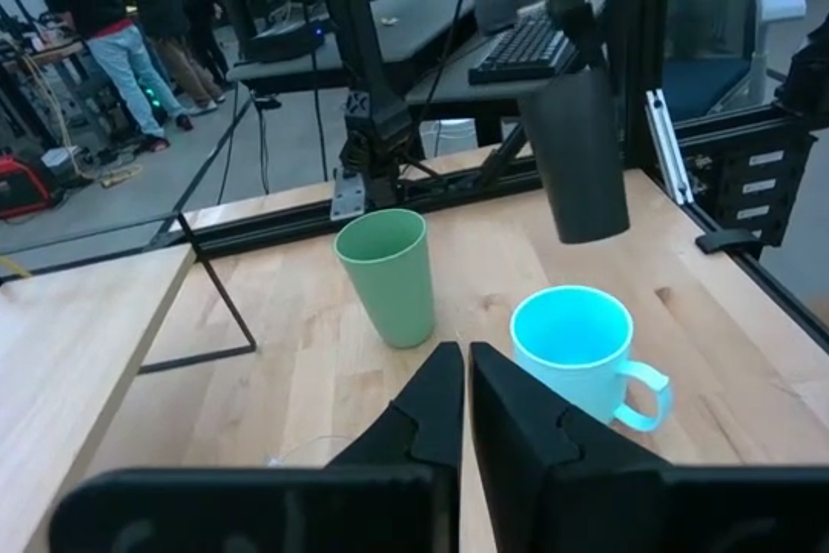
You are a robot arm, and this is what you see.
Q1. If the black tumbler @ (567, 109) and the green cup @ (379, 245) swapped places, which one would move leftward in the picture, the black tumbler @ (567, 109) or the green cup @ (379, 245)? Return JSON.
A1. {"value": "the black tumbler"}

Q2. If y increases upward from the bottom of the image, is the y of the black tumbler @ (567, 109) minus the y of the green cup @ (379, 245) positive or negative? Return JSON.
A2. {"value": "positive"}

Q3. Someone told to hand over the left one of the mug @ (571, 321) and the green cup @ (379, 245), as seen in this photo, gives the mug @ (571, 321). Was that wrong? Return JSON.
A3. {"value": "yes"}

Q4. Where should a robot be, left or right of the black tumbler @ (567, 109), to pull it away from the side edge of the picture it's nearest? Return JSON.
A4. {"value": "left"}

